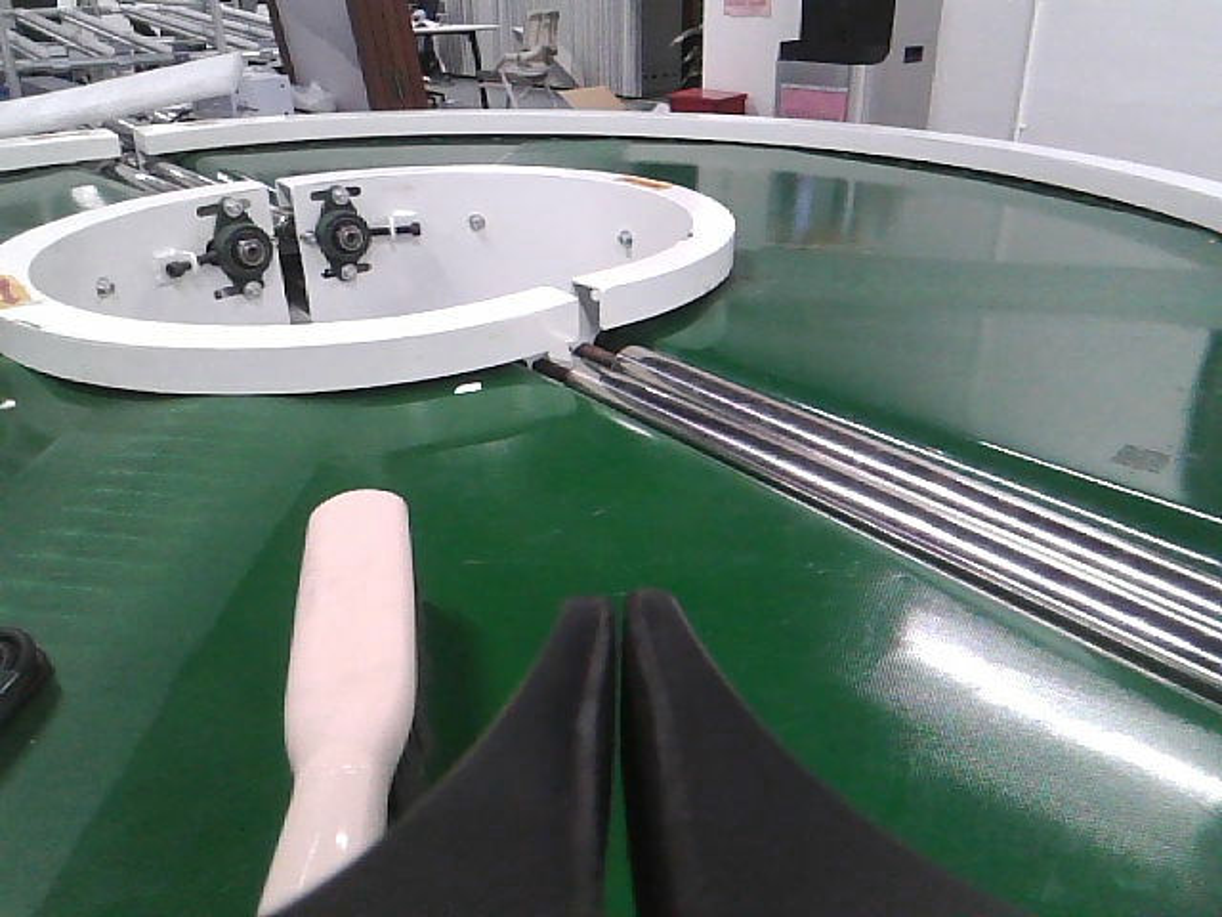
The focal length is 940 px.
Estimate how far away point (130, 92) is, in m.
1.781
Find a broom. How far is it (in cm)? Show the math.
Position in the image: (350, 660)
Endpoints: (285, 699), (414, 714)
Apparent size = sqrt((414 - 285)**2 + (714 - 699)**2) = 130 px
True size ~ 3.8 cm
Distance from the camera = focal length * true size / apparent size = 940 * 3.8 / 130 = 27.5 cm
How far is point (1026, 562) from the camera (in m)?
0.422
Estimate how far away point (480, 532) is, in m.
0.456
